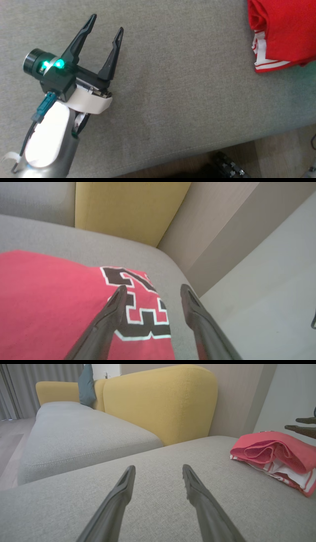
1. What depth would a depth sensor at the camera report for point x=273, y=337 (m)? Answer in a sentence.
The photo places point x=273, y=337 at a depth of 0.475 m.
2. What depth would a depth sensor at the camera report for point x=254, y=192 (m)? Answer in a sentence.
The photo places point x=254, y=192 at a depth of 0.331 m.
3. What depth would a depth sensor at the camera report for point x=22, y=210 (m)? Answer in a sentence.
The photo places point x=22, y=210 at a depth of 0.343 m.
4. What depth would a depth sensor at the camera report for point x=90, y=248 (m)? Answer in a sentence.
The photo places point x=90, y=248 at a depth of 0.266 m.
